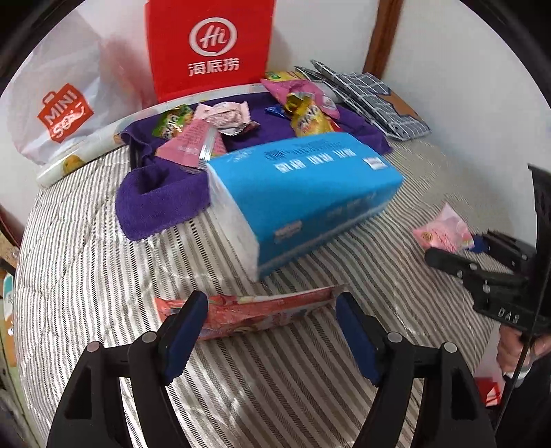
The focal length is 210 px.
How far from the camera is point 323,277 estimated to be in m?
0.160

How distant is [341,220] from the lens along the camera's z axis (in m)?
0.153

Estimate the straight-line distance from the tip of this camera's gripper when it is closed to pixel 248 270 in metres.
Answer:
0.028

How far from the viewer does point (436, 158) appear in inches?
13.30

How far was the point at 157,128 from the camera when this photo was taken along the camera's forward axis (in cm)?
24.1

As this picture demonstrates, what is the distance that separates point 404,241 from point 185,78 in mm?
425

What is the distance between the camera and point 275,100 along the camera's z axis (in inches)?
13.04

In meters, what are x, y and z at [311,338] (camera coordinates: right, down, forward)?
(0.027, 0.068, 0.133)

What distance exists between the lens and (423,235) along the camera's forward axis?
152 mm

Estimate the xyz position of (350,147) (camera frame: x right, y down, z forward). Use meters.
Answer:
(0.072, -0.084, 0.170)

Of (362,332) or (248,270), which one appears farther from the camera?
(248,270)

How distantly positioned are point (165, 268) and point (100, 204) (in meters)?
0.141

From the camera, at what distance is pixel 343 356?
12.6cm

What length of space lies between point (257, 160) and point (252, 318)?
0.345 feet

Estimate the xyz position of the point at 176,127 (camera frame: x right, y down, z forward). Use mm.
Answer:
(-125, -147, 229)

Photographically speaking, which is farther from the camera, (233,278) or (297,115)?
(297,115)

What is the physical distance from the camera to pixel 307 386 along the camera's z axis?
11.4 centimetres

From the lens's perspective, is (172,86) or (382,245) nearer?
(382,245)

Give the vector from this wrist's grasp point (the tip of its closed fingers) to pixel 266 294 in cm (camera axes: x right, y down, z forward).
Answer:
(-0.4, 0.5, 1.9)

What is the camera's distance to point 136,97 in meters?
0.263

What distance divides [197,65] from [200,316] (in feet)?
1.321

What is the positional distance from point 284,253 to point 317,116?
7.33 inches

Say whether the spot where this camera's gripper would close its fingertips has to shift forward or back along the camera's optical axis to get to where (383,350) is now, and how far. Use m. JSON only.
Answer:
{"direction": "back", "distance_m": 0.067}

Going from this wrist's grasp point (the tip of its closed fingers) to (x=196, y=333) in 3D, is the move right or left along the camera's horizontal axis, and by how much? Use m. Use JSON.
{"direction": "left", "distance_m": 0.035}

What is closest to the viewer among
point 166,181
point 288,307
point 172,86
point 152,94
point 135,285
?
point 288,307

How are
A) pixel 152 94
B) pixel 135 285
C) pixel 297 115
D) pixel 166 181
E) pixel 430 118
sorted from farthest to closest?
pixel 430 118
pixel 152 94
pixel 297 115
pixel 166 181
pixel 135 285

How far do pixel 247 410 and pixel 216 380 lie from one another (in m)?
0.028
